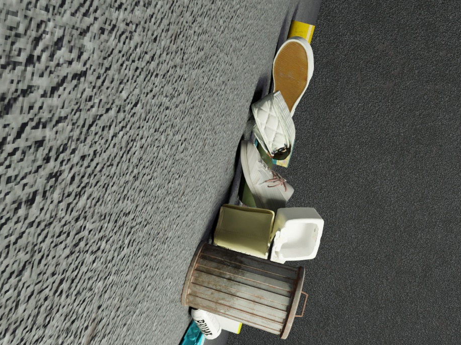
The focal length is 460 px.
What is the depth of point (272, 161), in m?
1.264
